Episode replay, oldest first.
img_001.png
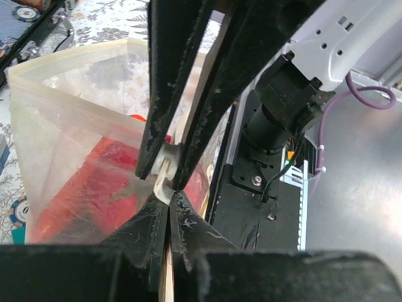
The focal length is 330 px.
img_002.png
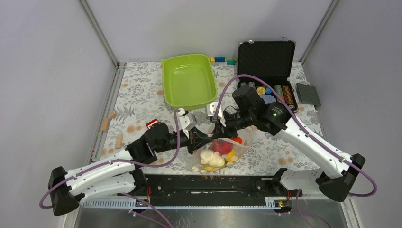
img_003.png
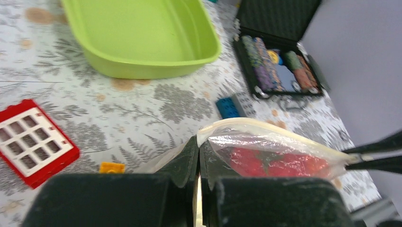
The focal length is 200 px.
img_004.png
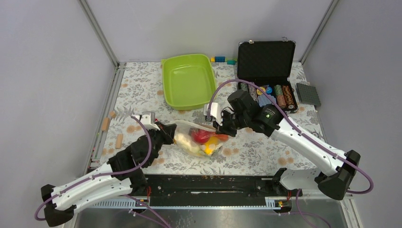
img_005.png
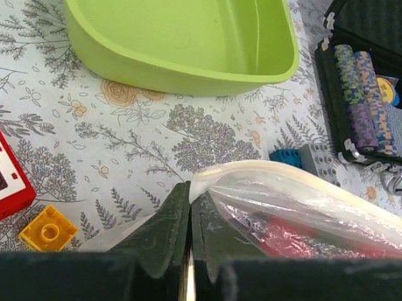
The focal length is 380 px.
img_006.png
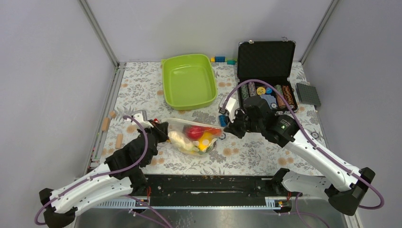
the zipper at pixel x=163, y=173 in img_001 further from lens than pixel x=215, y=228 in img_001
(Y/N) N.
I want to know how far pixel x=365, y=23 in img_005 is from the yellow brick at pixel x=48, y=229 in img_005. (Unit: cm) 57cm.
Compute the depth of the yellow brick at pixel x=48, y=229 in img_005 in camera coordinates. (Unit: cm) 30cm.
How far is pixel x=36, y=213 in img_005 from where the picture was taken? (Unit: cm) 31cm.
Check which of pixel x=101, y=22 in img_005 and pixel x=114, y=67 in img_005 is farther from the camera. Pixel x=101, y=22 in img_005.
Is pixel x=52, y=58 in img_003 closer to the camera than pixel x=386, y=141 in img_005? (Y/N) Y.
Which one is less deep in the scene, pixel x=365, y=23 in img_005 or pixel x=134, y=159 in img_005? Pixel x=134, y=159 in img_005.
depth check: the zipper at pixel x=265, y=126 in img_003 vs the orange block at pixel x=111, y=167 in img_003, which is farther The orange block.
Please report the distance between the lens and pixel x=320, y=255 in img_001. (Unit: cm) 4cm.
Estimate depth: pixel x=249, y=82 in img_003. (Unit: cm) 54cm.
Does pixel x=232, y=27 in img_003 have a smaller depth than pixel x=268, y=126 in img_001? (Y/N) N.
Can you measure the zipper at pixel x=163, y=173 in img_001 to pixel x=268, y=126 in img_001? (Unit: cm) 36cm.
